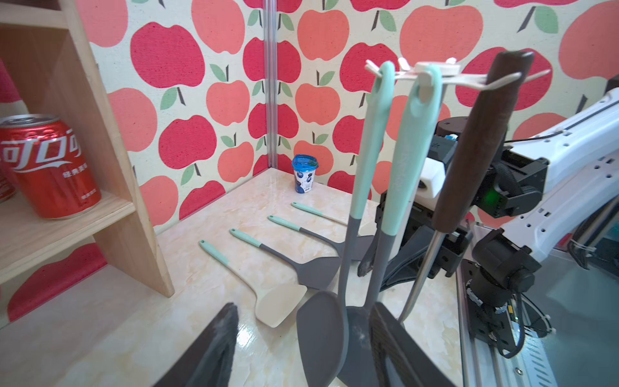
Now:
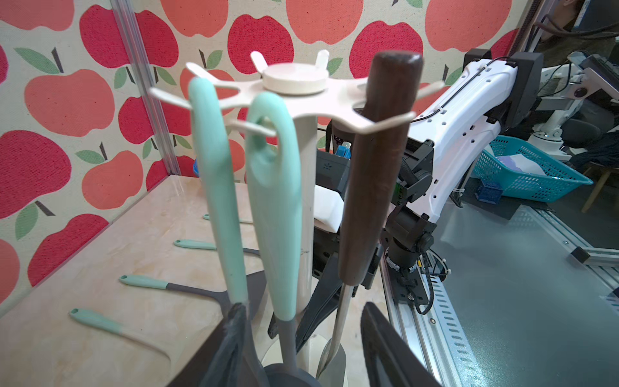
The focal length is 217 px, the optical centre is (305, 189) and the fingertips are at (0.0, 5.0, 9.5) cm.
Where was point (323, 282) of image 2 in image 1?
[408, 244]
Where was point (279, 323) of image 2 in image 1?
[382, 241]
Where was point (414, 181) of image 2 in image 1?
[518, 192]
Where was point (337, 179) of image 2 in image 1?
[443, 154]
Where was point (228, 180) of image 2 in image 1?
[385, 121]
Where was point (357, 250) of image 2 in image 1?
[456, 196]
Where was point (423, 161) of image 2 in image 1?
[532, 177]
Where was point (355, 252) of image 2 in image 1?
[453, 197]
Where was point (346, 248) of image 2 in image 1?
[445, 195]
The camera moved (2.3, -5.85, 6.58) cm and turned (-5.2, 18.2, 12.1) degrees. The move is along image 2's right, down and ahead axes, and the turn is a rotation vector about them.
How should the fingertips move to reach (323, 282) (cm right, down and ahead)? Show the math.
Match in image 1: (408, 244)
Lens distortion: small
With the camera's turn undone = (408, 244) rotated by (5.2, -18.2, -12.1) degrees = (338, 206)
Disparity in y = 206 - 282 = -76 px
Pixels from centre = 206 - 189 = 17 px
Depth = (focal length * move down - pixels from centre * move ahead) / disparity = (217 * (-5.85) - 17 * 6.58) / (-76) = (-1269.45 - 111.86) / (-76) = -1381.31 / (-76) = 18.2 cm
Right of the camera ≈ 1.6 cm
Down from the camera ≈ 7.4 cm
From the fingertips = (right, down, depth) - fingertips = (1.6, 7.4, 18.2) - (0.0, 5.0, 9.5) = (1.6, 2.4, 8.7) cm
Between the fingers? no
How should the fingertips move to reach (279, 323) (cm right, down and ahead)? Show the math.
Match in image 1: (382, 241)
Lens distortion: small
With the camera's turn undone = (382, 241) rotated by (5.2, -18.2, -12.1) degrees = (316, 209)
Disparity in y = 209 - 323 = -114 px
Pixels from centre = 209 - 189 = 20 px
Depth = (focal length * move down - pixels from centre * move ahead) / disparity = (217 * (-5.85) - 20 * 6.58) / (-114) = (-1269.45 - 131.6) / (-114) = -1401.05 / (-114) = 12.3 cm
Right of the camera ≈ -1.5 cm
Down from the camera ≈ 7.2 cm
From the fingertips = (right, down, depth) - fingertips = (-1.5, 7.2, 12.3) - (0.0, 5.0, 9.5) = (-1.5, 2.2, 2.8) cm
Between the fingers? no
